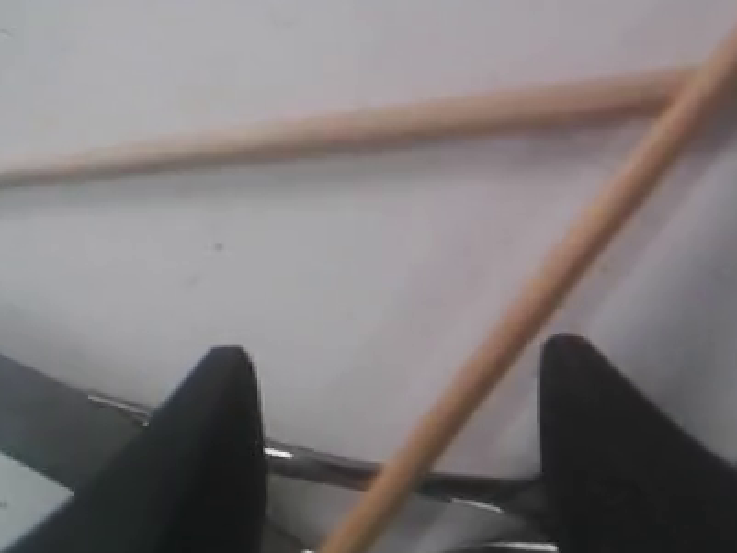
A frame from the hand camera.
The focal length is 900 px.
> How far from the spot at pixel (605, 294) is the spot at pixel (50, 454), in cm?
11.0cm
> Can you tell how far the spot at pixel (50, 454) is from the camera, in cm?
17.9cm
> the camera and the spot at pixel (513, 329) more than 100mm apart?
yes
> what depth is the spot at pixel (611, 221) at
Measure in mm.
163mm
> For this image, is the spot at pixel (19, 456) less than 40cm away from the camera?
yes
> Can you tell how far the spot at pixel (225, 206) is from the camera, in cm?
18.5cm
